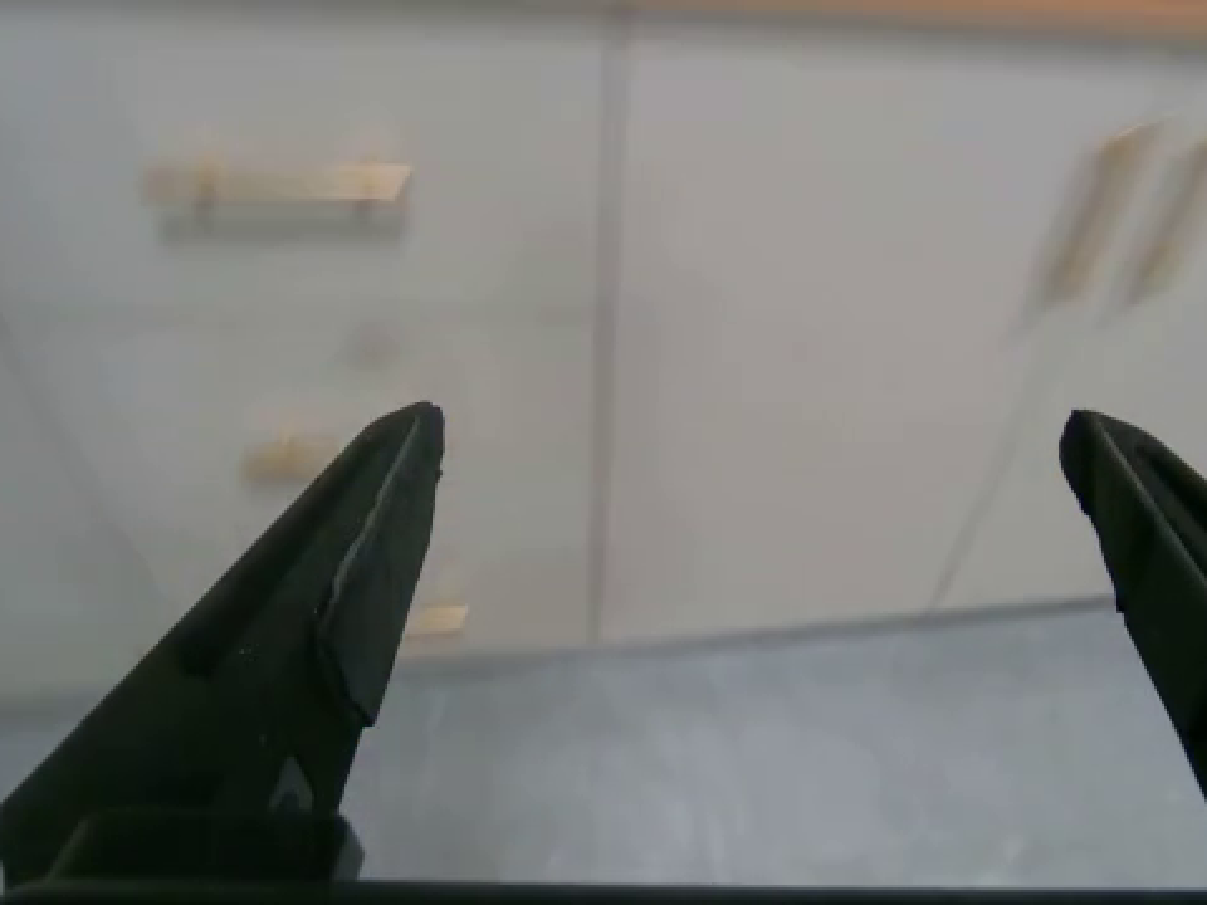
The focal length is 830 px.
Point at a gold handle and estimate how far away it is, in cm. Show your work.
Position in the image: (1117, 159)
Edges: (1057, 300), (1134, 126)
Size in pixels = sqrt((1134 - 1057)^2 + (300 - 126)^2) = 190 px
Physical size: about 15.4 cm
Distance = focal length * physical size / size in pixels = 830 * 15.4 / 190 = 67.3 cm
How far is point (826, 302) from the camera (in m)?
0.672
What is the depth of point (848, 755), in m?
0.953
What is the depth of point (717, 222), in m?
0.597
